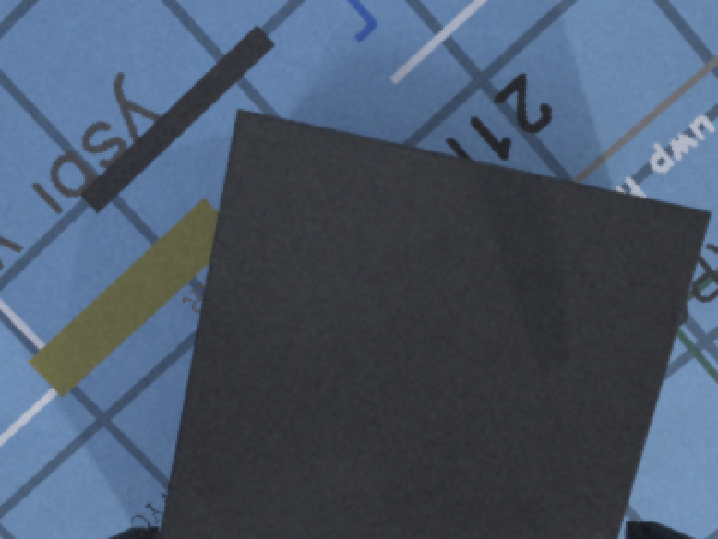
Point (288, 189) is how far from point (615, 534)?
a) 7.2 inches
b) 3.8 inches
b
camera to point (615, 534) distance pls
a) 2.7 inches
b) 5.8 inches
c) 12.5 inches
b
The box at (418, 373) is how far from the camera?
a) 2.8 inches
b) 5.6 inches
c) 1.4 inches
b
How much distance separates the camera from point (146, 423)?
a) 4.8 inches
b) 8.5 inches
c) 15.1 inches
b
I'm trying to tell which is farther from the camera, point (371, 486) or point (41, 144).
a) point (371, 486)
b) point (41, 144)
b
